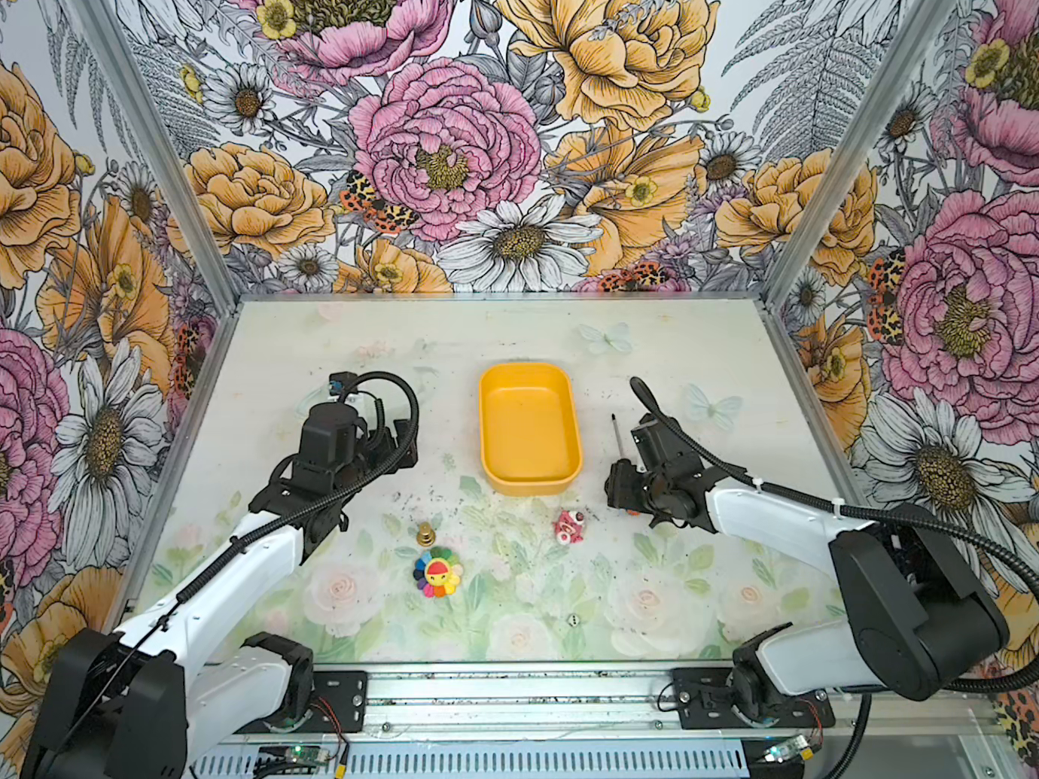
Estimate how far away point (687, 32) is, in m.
0.874
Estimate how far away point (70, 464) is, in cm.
79.1
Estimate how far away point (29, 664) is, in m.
0.720
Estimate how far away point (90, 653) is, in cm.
41.9
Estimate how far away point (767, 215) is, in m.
1.125
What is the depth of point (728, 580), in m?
0.859
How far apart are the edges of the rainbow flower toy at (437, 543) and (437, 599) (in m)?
0.078
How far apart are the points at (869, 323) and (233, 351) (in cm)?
117.8
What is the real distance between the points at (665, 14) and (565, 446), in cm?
69.9
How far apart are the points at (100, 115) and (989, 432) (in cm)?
132.7
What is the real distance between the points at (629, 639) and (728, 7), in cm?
93.0
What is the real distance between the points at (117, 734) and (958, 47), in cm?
122.3
